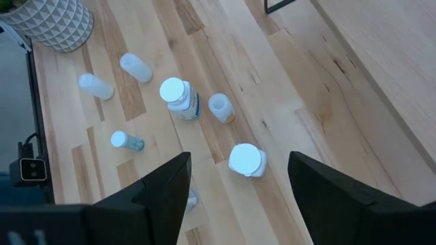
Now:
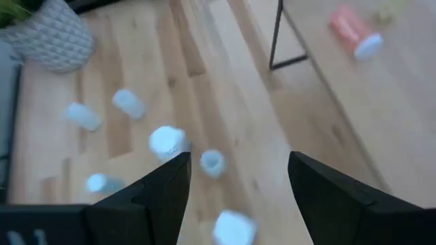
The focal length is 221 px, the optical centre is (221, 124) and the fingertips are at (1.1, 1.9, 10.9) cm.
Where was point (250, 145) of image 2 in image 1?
[255, 89]
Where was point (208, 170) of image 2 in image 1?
[217, 111]
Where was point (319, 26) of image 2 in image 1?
out of view
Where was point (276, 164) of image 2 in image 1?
[283, 103]
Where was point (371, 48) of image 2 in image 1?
out of view
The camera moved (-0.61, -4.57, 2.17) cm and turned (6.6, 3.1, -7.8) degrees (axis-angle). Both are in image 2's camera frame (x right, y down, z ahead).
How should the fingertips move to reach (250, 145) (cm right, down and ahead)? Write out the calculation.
In image 1: (255, 89)
Lens distortion: small
Corrected for the turn = (255, 89) rotated by (-6.6, -3.1, 7.8) degrees = (245, 119)
Shift in y = 119 - 145 = -26 px
Pixels from centre = 119 - 124 = -5 px
Depth = (focal length * move down - pixels from centre * move ahead) / shift = (221 * (-4.57) - (-5) * 2.17) / (-26) = (-1009.97 - (-10.85)) / (-26) = -999.12 / (-26) = 38.4 cm
Right of the camera = (x - centre x) * depth / focal length = (250 - 221) * 38.4 / 221 = 5.0 cm
Down from the camera = (y - centre y) * depth / focal length = (145 - 124) * 38.4 / 221 = 3.6 cm
Offset = (right, down, depth) - fingertips = (5.0, 3.6, 38.4) - (1.1, 1.9, 10.9) = (3.9, 1.7, 27.5) cm
Between the fingers? no
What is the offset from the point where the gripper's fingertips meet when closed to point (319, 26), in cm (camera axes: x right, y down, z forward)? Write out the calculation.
In image 1: out of view, so can't triangulate
Estimated depth ≈ 26.7 cm
Right of the camera ≈ 12.0 cm
Down from the camera ≈ -12.0 cm
Offset = (right, down, depth) - fingertips = (12.0, -12.0, 26.7) - (1.1, 1.9, 10.9) = (10.9, -13.9, 15.8) cm
Between the fingers? no
